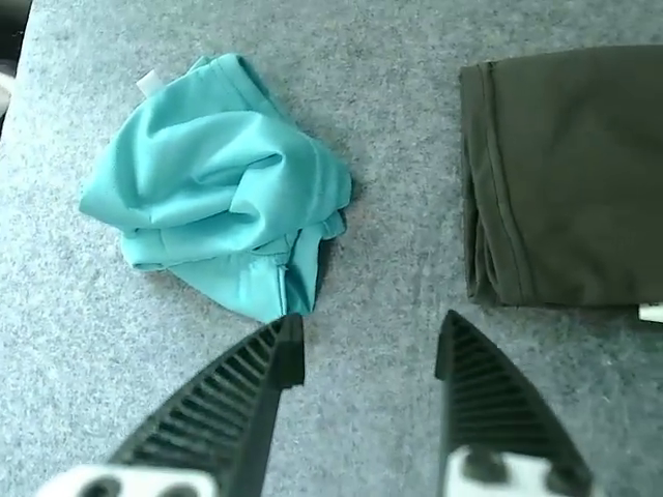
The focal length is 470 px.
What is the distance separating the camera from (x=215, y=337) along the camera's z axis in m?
0.323

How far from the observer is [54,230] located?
375 millimetres

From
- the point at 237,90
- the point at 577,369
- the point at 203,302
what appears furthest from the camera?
the point at 203,302

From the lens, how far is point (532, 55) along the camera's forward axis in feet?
0.963

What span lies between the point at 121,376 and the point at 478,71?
1.042 ft

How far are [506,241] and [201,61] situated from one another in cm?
23.5

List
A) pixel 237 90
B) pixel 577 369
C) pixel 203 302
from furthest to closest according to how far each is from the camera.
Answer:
pixel 203 302, pixel 237 90, pixel 577 369

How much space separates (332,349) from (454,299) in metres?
0.083

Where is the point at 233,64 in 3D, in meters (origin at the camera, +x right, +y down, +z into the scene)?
(-0.058, -0.111, 0.281)

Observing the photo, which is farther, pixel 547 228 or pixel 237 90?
pixel 237 90

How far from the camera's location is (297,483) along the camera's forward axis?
29.3 centimetres

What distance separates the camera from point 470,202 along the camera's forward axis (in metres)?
0.285

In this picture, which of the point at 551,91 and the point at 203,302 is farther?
the point at 203,302

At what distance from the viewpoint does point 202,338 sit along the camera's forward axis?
1.067 ft

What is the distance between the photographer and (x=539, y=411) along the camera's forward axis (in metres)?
0.091

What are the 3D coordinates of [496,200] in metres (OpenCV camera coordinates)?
(0.097, -0.029, 0.272)

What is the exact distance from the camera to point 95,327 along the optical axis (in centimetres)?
35.0

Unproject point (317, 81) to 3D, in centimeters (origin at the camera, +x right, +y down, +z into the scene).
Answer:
(-0.9, -12.0, 33.3)

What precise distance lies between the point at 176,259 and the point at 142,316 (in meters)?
0.062

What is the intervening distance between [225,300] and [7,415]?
0.682ft

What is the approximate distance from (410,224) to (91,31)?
1.061 feet

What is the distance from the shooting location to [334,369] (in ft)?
0.974

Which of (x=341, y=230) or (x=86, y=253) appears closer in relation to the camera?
(x=341, y=230)
